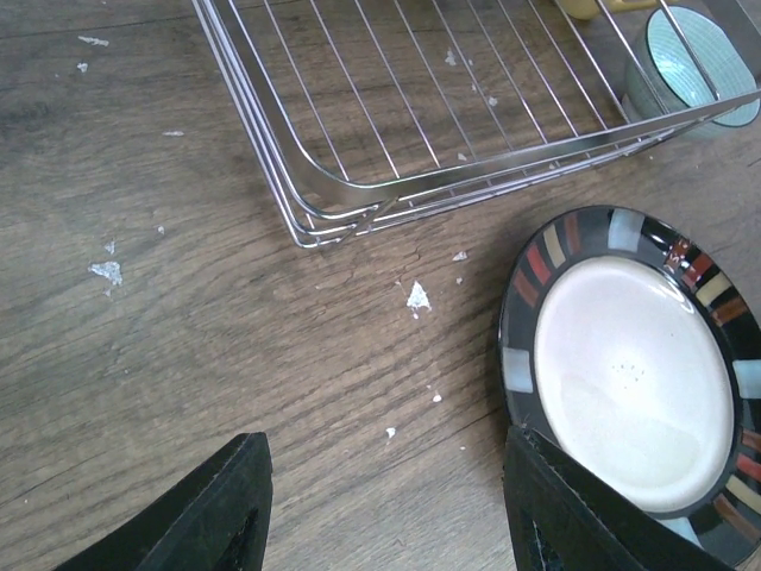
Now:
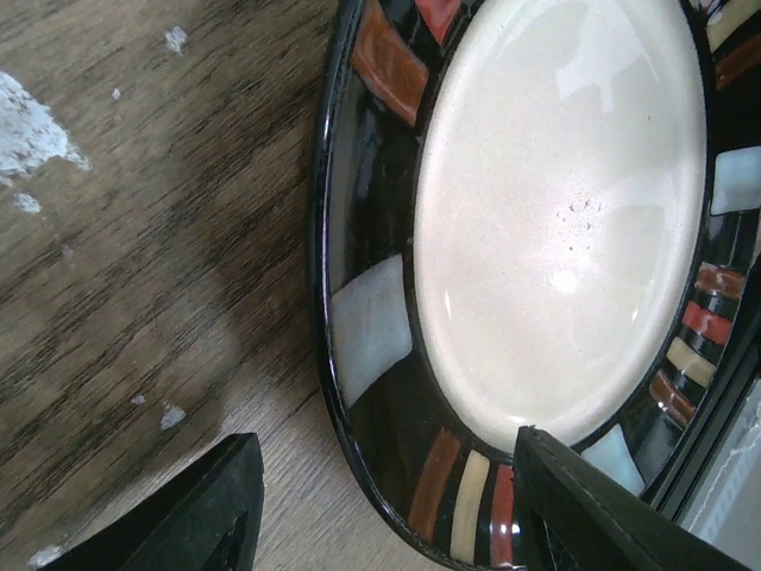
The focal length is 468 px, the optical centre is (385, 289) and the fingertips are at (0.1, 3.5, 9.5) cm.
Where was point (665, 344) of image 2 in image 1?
[722, 477]
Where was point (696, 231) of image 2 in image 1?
[731, 406]
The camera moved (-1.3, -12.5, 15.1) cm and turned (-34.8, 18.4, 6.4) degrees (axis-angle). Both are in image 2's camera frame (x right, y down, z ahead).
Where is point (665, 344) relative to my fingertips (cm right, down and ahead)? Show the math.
In image 1: (722, 477)
Lens distortion: small
Corrected for the turn = (722, 477) rotated by (34.8, -18.4, -6.4) degrees = (524, 150)
Shift in y = 150 - 344 = -194 px
Pixels from centre = 150 - 289 = -139 px
Depth = (focal length × move down - pixels from centre × move ahead) / shift = (468 × (-12.5) - (-139) × 15.1) / (-194) = (-5850 - (-2098.9)) / (-194) = -3751.1 / (-194) = 19.3 cm
Right of the camera ≈ 11.7 cm
Down from the camera ≈ 2.3 cm
Offset = (right, down, depth) - fingertips = (11.7, 2.3, 19.3) - (0.1, 3.5, 9.5) = (11.6, -1.2, 9.8) cm
Would the fingertips close on that exact spot? no
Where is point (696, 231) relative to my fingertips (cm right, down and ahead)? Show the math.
In image 1: (731, 406)
Lens distortion: small
Corrected for the turn = (731, 406) rotated by (34.8, -18.4, -6.4) degrees = (542, 86)
Shift in x = 542 - 696 = -154 px
Pixels from centre = 542 - 385 = 157 px
Depth = (focal length × move right - pixels from centre × move ahead) / shift = (468 × (-1.3) - 157 × 15.1) / (-154) = (-608.4 - 2370.7) / (-154) = -2979.1 / (-154) = 19.3 cm
Right of the camera ≈ 13.0 cm
Down from the camera ≈ -2.4 cm
Offset = (right, down, depth) - fingertips = (13.0, -2.4, 19.3) - (0.1, 3.5, 9.5) = (12.9, -5.9, 9.8) cm
Would the fingertips close on that exact spot? no
